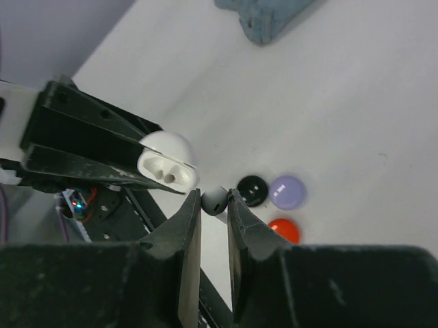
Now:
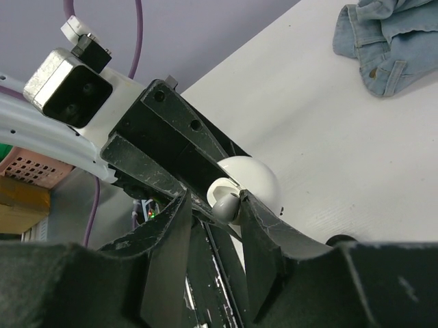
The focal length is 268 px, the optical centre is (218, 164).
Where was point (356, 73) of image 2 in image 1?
[238, 25]
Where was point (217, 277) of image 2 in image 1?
hidden
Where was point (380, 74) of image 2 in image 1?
[255, 24]
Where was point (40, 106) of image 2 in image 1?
moved
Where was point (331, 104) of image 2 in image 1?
[222, 58]
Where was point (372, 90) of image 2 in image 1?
[252, 40]
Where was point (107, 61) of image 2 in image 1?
moved
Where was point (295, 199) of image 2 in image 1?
[207, 155]
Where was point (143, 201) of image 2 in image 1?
[64, 193]
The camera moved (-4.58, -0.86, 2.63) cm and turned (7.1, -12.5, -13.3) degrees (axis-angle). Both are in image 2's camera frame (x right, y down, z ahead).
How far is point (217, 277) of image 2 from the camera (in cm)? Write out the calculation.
In image 1: hidden, so can't triangulate
Depth by eye: about 43.1 cm
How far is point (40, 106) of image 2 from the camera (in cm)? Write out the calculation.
In image 1: it moved, so can't triangulate
Depth by eye: about 16.0 cm
